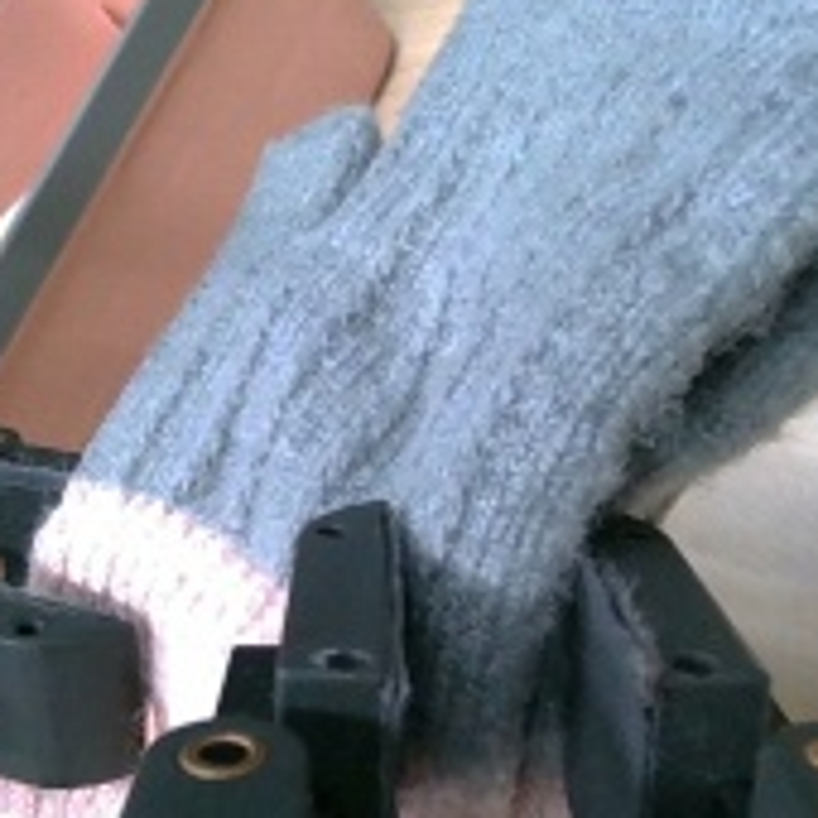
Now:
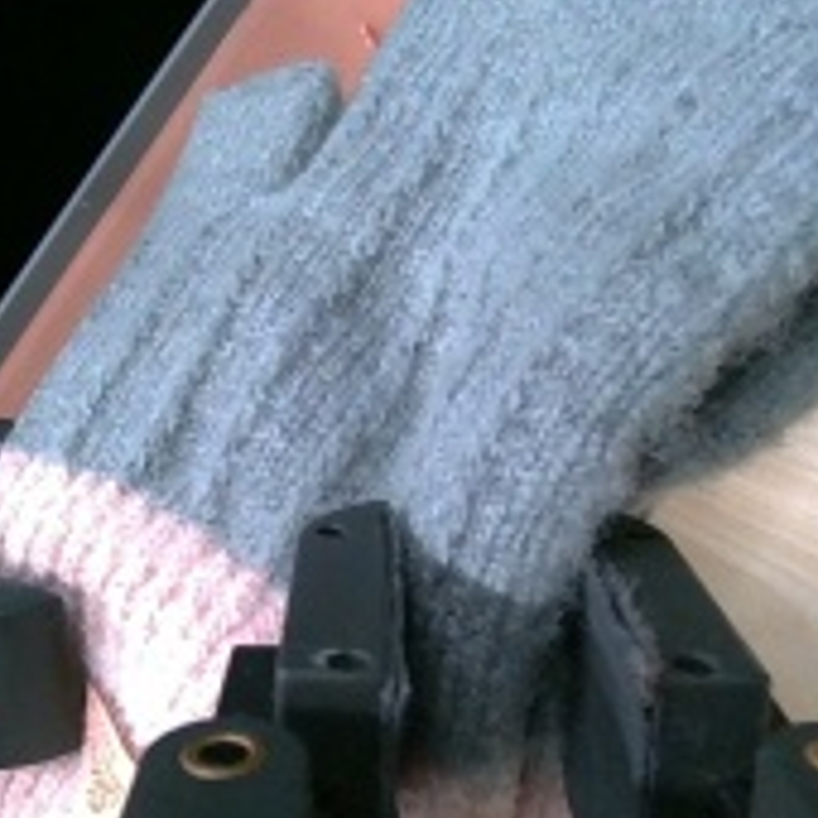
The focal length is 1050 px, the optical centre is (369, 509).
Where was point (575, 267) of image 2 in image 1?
moved
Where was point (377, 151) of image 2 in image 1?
moved
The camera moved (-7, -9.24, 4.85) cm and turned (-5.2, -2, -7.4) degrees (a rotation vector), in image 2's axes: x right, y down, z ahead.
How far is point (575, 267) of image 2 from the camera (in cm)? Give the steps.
In image 1: it moved, so can't triangulate
Depth by eye ≈ 9.5 cm
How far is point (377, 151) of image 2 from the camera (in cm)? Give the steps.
In image 1: it moved, so can't triangulate
Depth by eye ≈ 12.9 cm
